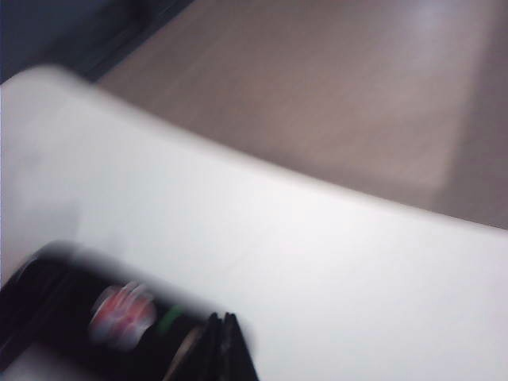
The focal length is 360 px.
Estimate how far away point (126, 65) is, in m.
1.787
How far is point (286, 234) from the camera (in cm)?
37.1
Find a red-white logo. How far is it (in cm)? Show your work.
Location: (124, 309)
Edges: (114, 346), (133, 283)
Size in pixels = √((133 - 114)² + (346 - 283)²) = 66 px
Actual size ≈ 5.2 cm
Distance from the camera = focal length × actual size / size in pixels = 360 × 5.2 / 66 = 28.4 cm
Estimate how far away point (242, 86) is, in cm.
169.3
